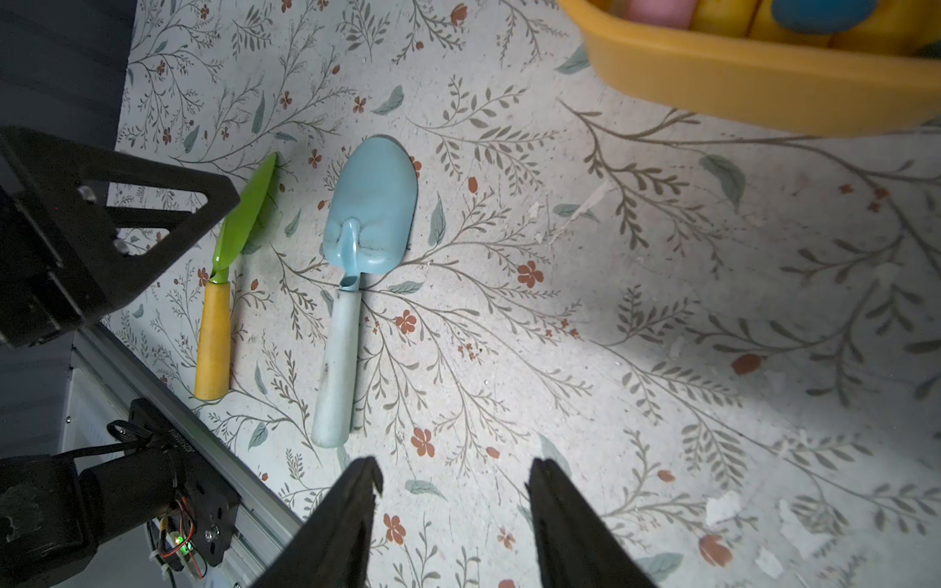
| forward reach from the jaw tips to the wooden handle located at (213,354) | 16.9 cm. |
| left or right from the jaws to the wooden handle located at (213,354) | Left. |
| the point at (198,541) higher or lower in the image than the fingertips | Lower. |
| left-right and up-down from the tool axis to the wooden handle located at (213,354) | 21.2 cm to the left, then 8.8 cm down. |
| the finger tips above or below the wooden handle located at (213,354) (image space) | Below. |
